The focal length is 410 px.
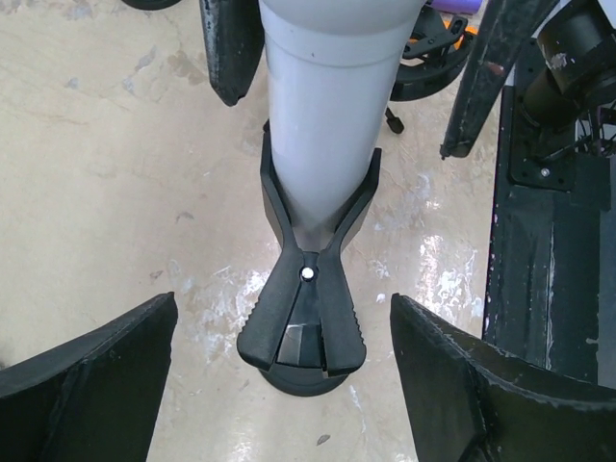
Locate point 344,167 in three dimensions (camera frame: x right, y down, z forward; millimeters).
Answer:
(11, -19, 128)

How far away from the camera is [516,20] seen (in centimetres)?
8.9

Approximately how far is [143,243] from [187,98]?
186 millimetres

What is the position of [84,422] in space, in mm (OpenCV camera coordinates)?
(-46, 39, 83)

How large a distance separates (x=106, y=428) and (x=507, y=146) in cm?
49.9

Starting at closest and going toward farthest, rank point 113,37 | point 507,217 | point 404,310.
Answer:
1. point 404,310
2. point 507,217
3. point 113,37

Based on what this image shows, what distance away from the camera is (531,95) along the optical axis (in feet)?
1.502

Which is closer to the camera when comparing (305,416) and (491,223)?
(305,416)

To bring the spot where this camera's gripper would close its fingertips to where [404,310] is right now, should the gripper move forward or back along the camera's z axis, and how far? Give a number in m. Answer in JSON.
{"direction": "back", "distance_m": 0.021}

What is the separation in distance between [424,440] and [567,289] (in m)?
0.402

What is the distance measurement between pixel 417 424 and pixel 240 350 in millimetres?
54

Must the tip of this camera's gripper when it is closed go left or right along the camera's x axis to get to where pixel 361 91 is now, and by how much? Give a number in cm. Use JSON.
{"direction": "right", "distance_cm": 2.3}

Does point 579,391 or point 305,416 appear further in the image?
point 305,416

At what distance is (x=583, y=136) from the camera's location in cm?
46.5

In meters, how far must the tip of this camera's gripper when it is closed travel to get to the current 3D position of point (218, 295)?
0.301

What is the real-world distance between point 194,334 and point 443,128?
14.40 inches

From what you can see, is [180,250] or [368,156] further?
[180,250]

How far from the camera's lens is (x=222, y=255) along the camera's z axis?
0.447 metres

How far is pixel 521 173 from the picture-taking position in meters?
0.463

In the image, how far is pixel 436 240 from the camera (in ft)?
1.486

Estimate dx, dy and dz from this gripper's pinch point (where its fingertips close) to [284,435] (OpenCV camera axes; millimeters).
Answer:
(-14, 172, 247)

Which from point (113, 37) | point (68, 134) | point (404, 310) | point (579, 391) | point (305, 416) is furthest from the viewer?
point (113, 37)

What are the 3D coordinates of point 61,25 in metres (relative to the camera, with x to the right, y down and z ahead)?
(-0.323, -0.268, 0.534)

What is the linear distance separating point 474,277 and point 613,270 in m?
0.147

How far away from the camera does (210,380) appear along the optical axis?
0.409 metres

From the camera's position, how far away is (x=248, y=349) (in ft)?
0.393

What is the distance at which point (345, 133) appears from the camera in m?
0.117
